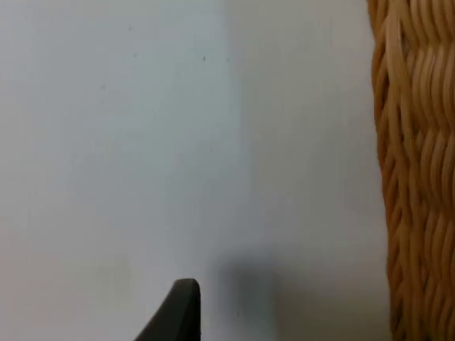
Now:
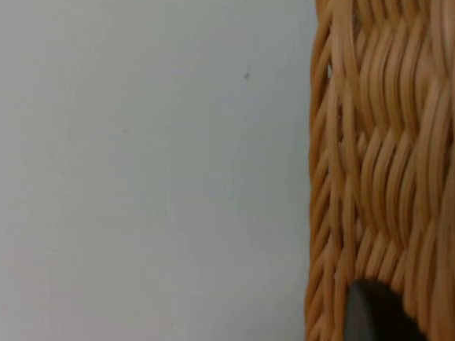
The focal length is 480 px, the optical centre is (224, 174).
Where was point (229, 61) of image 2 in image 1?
out of view
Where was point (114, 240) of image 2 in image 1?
[179, 212]
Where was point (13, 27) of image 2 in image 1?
out of view
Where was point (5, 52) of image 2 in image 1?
out of view
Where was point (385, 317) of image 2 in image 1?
on the gripper
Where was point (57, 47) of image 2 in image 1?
out of view
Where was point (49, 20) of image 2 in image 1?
out of view
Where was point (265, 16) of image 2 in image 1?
out of view
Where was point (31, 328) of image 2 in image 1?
[69, 320]
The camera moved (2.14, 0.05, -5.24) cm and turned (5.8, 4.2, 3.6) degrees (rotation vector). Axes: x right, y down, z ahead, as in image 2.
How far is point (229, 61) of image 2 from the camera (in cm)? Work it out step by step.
Match in image 1: out of view, so can't triangulate
Depth ≈ 22.0 cm
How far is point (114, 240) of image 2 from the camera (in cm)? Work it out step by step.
Match in image 1: (179, 212)
Lens distortion: small
Corrected for the turn = (179, 212) rotated by (-5.8, -4.2, -3.6) degrees = (146, 266)
Disparity in x = 146 − 114 = 32 px
Pixels from centre = 146 − 224 = -78 px
Depth = (focal length × move right − pixels from centre × move ahead) / disparity = (480 × 2.14 − (-78) × (-5.24)) / 32 = (1027.2 − 408.72) / 32 = 618.48 / 32 = 19.3 cm
